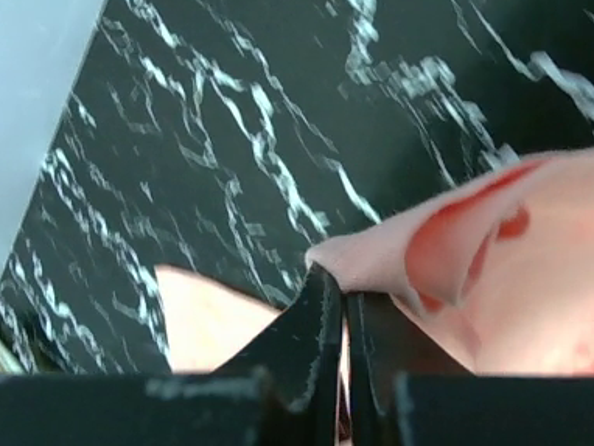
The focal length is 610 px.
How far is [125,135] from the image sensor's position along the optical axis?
0.54m

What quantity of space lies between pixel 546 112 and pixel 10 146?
49.2 centimetres

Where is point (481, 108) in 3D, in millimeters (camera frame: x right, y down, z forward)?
(103, -64, 329)

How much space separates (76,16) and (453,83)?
0.34 m

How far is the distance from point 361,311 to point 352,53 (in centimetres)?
29.6

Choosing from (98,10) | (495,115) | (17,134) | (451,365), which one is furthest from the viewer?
(17,134)

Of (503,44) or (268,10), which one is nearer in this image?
(503,44)

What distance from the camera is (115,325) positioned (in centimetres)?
61.5

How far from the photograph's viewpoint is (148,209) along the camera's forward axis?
1.777ft

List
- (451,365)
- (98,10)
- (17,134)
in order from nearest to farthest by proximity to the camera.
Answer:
(451,365) < (98,10) < (17,134)

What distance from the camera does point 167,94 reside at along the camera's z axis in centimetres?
49.5

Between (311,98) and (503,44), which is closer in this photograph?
(503,44)

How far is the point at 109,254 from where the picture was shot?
0.59 meters

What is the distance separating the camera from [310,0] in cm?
38.7

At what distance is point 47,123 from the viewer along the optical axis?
23.58 inches

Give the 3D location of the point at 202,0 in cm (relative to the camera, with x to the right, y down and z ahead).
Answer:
(-6.9, -16.4, 44.8)

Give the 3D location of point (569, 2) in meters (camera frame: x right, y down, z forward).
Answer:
(0.136, -0.110, 0.287)

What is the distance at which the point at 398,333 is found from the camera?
9.6cm

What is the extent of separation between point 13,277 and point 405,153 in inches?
21.41

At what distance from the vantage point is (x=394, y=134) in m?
0.37

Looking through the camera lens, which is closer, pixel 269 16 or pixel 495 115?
pixel 495 115

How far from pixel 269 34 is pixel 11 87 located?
0.847ft

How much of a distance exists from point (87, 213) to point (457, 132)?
395 mm
